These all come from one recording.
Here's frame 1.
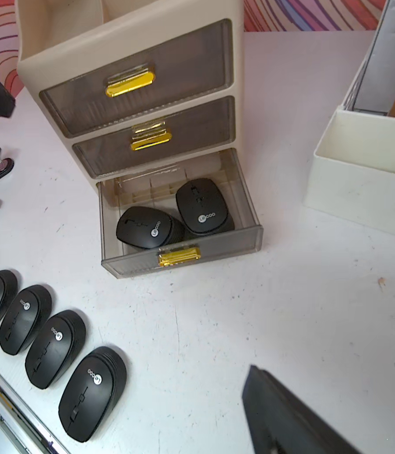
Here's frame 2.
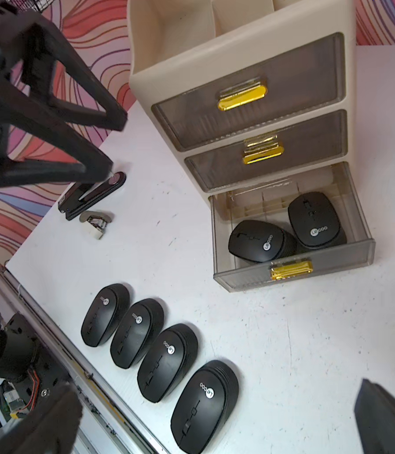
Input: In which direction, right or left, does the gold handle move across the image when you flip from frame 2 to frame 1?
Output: left
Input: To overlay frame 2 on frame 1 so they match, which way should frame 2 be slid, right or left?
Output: left
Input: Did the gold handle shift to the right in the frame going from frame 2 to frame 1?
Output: no
